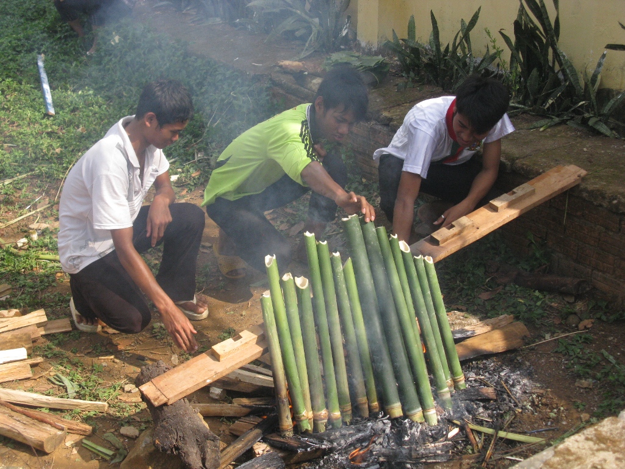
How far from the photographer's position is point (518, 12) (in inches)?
182

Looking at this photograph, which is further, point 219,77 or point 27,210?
point 219,77

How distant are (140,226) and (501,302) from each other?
99.8 inches

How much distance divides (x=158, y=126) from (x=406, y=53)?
3.43m

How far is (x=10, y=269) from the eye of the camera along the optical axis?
443cm

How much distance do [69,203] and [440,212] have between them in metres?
2.75

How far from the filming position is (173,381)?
8.04 feet

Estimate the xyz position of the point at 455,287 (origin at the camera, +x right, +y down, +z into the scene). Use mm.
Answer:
(1064, 397, 4055)

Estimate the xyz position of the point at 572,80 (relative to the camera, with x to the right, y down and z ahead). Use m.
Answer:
(2.10, -1.24, 4.40)

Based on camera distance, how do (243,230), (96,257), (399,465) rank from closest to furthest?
1. (399,465)
2. (96,257)
3. (243,230)

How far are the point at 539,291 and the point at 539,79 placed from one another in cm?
197

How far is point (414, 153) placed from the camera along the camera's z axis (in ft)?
11.8

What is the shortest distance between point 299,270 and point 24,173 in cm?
351

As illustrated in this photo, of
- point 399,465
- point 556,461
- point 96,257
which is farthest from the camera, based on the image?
point 96,257

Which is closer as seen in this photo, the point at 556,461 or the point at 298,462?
the point at 556,461

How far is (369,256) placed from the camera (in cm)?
285

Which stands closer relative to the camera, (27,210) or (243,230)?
(243,230)

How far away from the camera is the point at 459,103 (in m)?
3.46

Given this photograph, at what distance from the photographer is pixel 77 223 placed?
3357 millimetres

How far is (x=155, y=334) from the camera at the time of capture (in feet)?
12.6

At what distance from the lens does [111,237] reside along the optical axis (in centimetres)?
337

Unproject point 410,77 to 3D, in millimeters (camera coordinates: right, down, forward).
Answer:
(1020, -1636, 5680)

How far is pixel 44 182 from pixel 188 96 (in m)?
3.49
